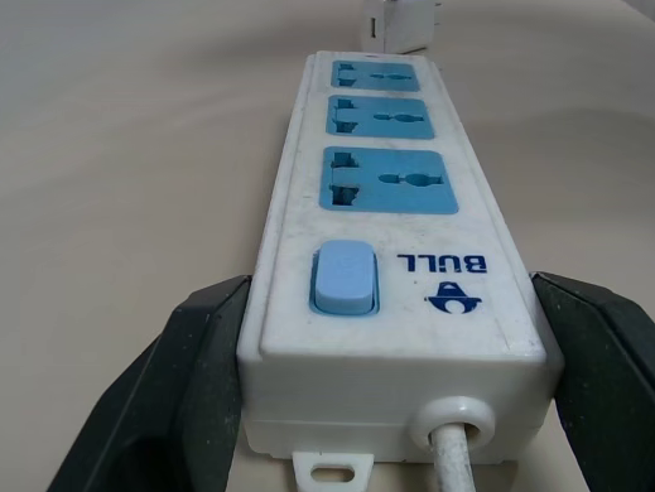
1. What distance separates pixel <104, 434> from the camera? Round it.
6 cm
2. Pixel <489, 298> is how far from the camera? Round it.
9 cm
3. Check the photo: how much farther is pixel <244, 107> than pixel <333, 251>? Round it.
16 cm
